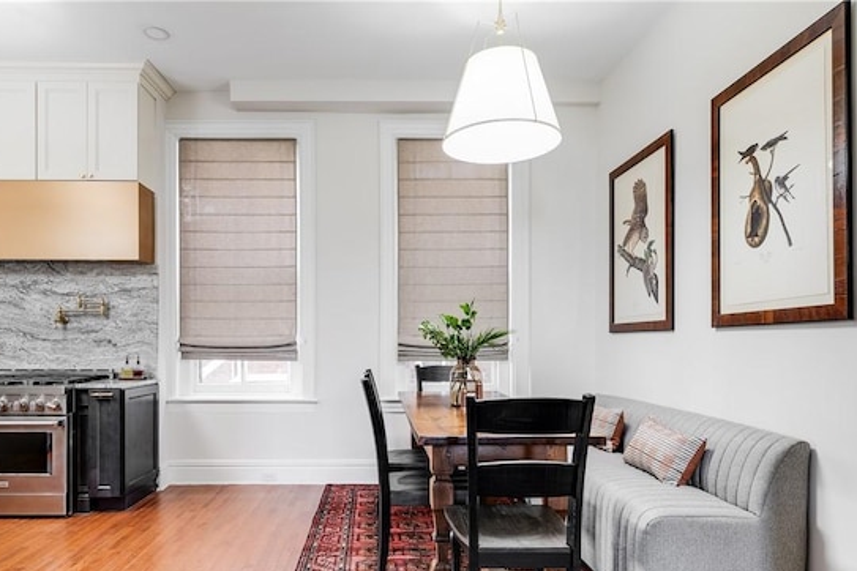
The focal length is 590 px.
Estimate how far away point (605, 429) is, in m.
3.438
